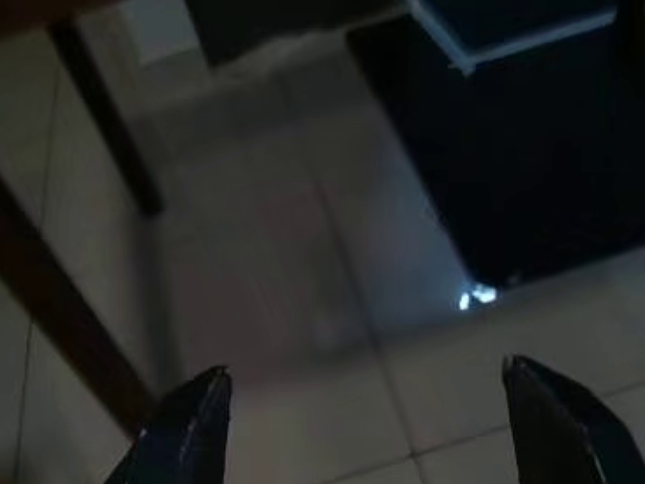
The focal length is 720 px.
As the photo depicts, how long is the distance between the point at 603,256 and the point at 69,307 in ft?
2.267

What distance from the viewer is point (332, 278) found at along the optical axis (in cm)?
106.8

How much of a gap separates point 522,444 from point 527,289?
0.898 m

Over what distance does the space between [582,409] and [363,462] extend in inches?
31.49

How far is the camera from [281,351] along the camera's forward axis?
3.268ft

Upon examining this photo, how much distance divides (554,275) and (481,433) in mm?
259

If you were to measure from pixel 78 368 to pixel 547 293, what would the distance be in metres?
0.601

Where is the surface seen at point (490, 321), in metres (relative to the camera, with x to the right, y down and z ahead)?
(0.222, 0.105, 0.945)

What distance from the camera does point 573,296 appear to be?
94.0 centimetres

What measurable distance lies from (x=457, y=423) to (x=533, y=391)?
794mm

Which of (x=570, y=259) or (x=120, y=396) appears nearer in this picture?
(x=120, y=396)

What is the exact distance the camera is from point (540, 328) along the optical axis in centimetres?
92.0

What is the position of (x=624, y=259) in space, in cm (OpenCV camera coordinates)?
(40.4, 2.4, 96.3)

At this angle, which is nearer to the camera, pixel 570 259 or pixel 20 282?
pixel 20 282

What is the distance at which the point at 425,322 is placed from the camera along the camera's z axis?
0.971m

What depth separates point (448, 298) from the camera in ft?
3.250

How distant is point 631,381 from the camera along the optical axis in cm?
84.1

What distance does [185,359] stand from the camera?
1023 millimetres

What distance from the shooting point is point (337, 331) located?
0.995m

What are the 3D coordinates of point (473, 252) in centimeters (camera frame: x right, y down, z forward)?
(21.6, 1.6, 103.6)
